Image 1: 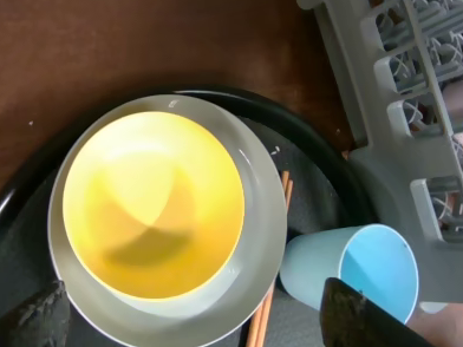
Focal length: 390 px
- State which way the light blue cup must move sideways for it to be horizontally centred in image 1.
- left
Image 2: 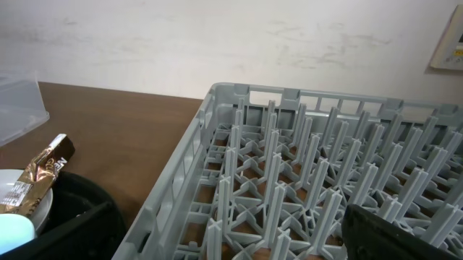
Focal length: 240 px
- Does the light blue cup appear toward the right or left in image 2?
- left
